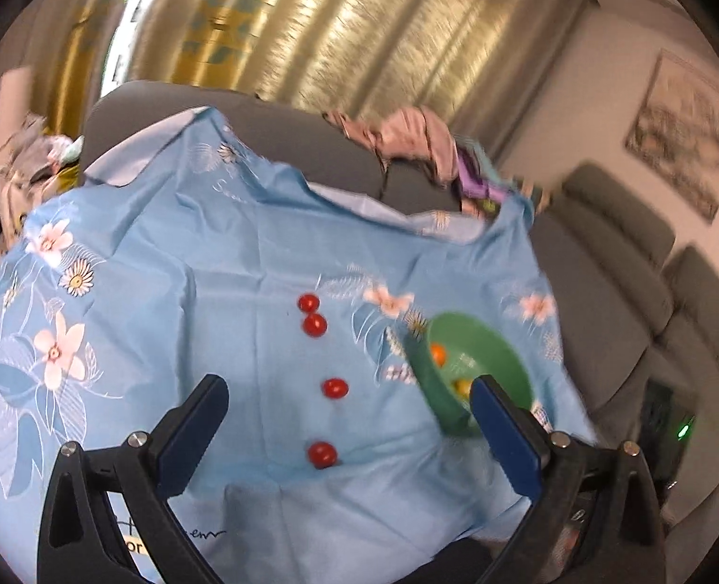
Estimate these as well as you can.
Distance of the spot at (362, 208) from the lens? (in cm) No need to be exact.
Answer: 70 cm.
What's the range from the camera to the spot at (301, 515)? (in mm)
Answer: 192 mm.
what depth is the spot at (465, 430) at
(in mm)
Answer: 305 mm.
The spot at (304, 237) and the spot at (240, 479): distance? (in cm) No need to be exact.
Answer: 45 cm.
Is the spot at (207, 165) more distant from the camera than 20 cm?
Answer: Yes.
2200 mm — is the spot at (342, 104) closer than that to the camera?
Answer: Yes.
